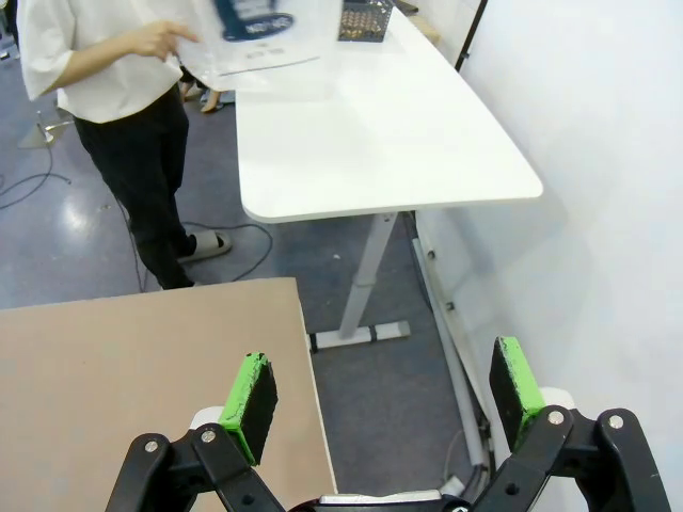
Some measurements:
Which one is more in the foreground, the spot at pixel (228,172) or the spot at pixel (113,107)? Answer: the spot at pixel (113,107)
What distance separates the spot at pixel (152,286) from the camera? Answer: approx. 1.42 m
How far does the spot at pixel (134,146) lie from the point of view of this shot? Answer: approx. 0.83 m
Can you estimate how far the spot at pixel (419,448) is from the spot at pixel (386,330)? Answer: approx. 0.47 m
